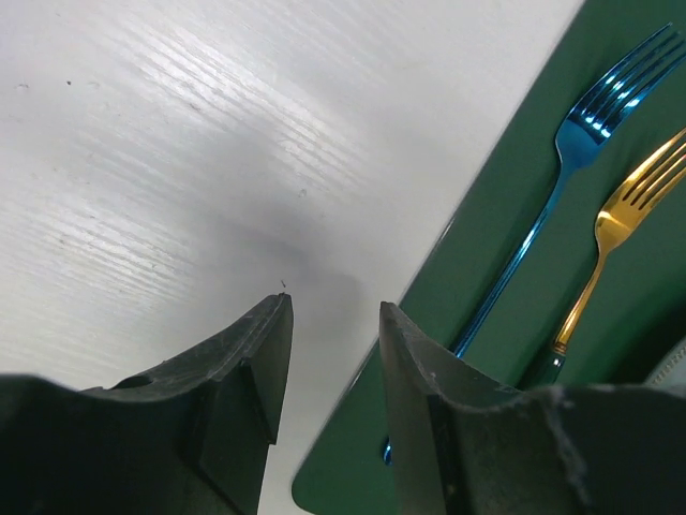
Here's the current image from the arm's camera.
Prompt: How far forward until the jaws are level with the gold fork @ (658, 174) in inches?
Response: About 2.8 inches

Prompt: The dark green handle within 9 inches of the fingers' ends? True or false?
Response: True

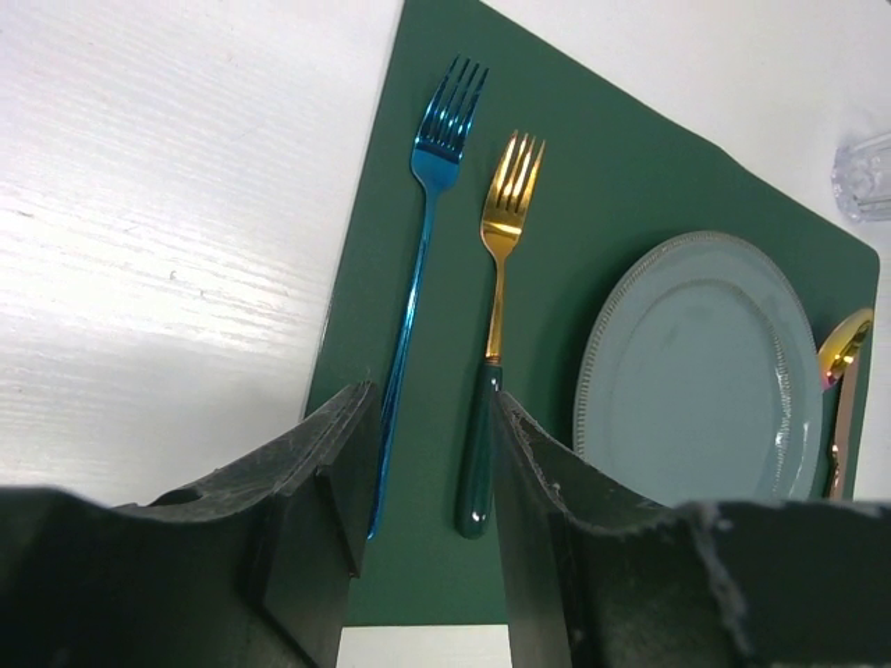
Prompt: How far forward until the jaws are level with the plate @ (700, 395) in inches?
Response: About 4.1 inches

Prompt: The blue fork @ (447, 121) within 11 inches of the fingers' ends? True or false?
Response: True

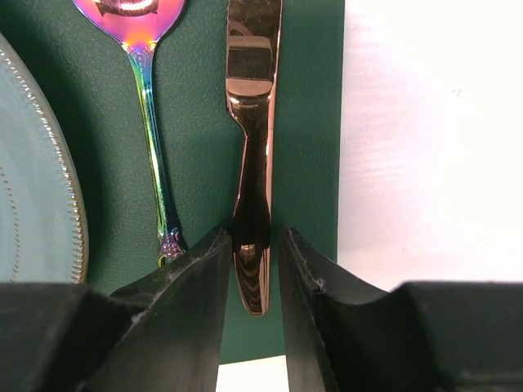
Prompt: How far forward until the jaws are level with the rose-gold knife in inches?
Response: About 1.7 inches

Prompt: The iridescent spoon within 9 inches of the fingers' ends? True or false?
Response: True

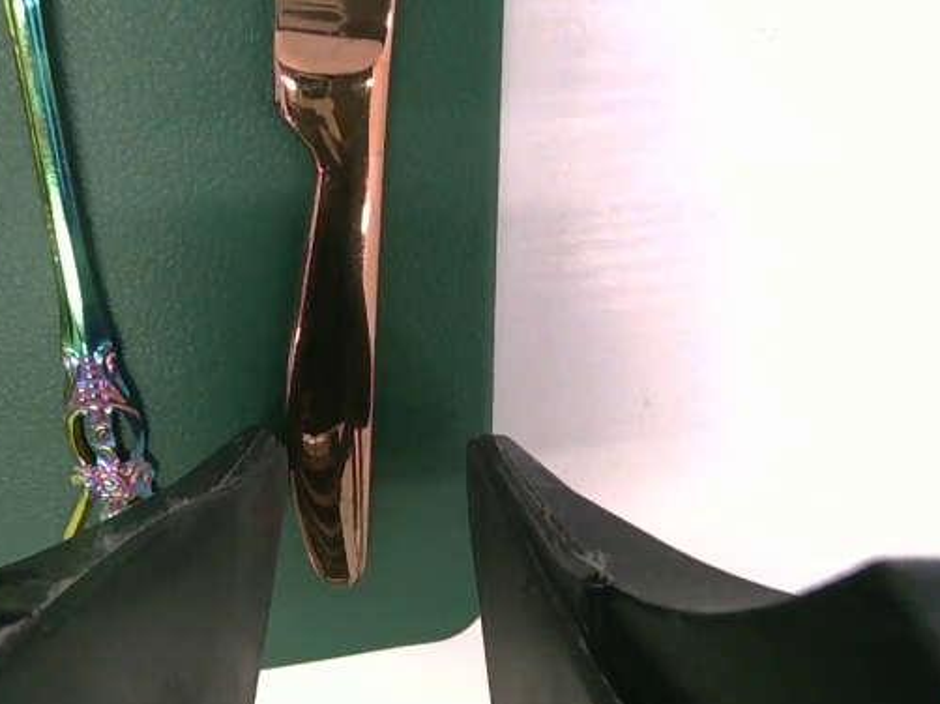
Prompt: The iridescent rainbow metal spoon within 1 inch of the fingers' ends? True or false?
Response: False

